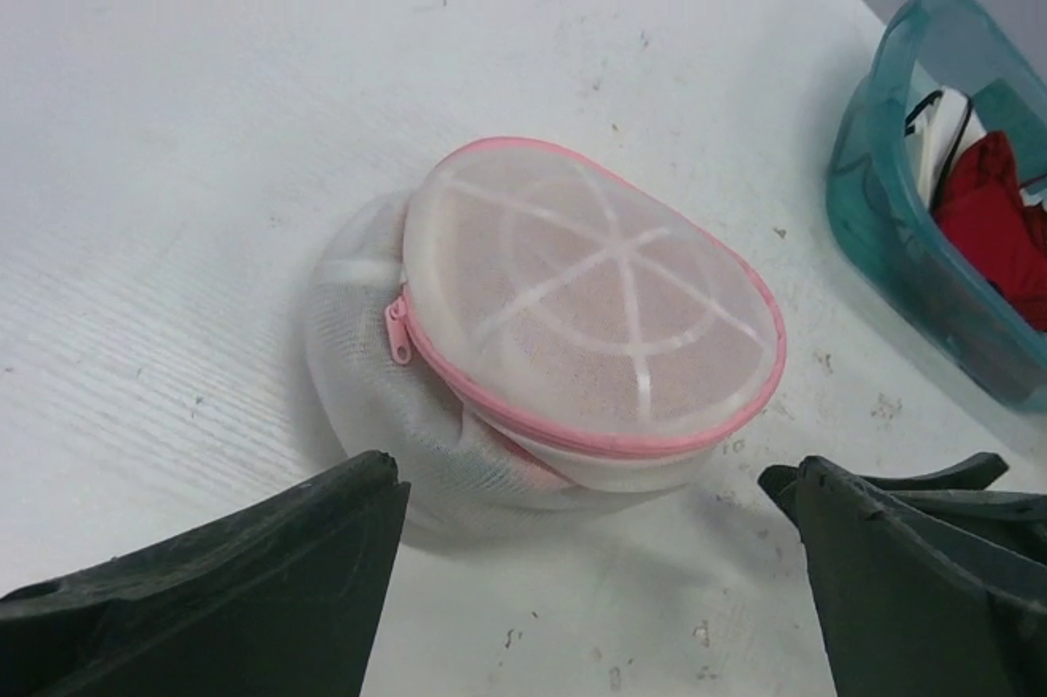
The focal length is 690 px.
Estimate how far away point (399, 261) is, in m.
0.257
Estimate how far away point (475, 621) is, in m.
0.314
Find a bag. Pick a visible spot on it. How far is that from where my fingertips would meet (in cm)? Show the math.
Where the fingertips would meet: pixel (595, 467), depth ≈ 14.9 cm
Bag: pixel (545, 334), depth ≈ 24.5 cm
Forward = object depth - fingertip depth = 24.5 - 14.9 = 9.6 cm
Right of the fingertips ≈ -2.1 cm
Down from the fingertips ≈ -3.7 cm
Distance = √(forward² + right² + down²) = √(9.6² + (-2.1)² + (-3.7)²) = 10.5 cm
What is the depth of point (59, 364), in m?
0.250
